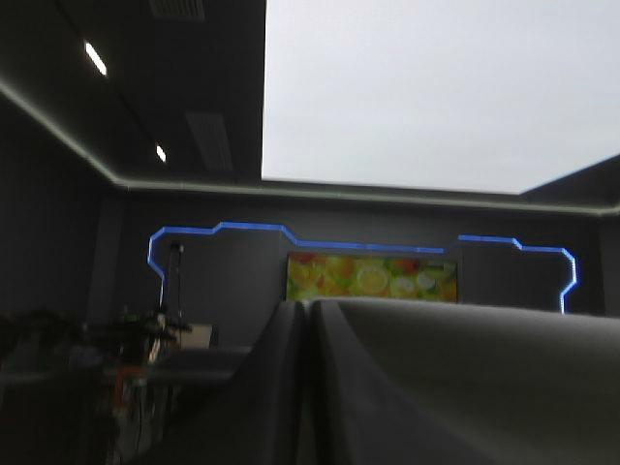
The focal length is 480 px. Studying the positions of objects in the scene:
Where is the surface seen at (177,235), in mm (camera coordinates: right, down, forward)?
(-590, 126, 2204)

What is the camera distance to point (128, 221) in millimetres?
2213

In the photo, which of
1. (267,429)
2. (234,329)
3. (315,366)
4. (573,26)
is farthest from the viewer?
(234,329)

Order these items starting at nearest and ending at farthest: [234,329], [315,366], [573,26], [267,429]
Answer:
[267,429], [315,366], [573,26], [234,329]

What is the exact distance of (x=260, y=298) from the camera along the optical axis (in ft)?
7.059

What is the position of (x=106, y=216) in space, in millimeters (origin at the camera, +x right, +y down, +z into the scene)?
(-917, 37, 2210)

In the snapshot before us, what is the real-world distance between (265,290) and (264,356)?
82.96 inches

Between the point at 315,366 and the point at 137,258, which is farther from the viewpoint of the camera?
the point at 137,258

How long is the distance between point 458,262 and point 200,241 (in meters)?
1.183

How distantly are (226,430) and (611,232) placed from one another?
256.8 cm

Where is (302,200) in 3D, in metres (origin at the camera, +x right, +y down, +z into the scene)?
(-0.016, -0.040, 2.246)

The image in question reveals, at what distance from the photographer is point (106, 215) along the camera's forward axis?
221.1cm

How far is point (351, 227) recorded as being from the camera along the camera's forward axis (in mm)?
2218

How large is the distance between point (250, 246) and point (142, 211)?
0.524 metres

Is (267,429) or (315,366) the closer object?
(267,429)

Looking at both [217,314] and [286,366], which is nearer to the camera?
[286,366]

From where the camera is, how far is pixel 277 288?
216.1 cm

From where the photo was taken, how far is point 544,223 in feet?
7.316

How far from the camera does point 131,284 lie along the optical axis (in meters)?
2.150

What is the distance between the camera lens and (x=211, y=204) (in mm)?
2234

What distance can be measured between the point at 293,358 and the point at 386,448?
3.3 centimetres

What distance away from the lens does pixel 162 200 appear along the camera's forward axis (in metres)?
2.236

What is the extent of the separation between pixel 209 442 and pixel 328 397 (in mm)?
22
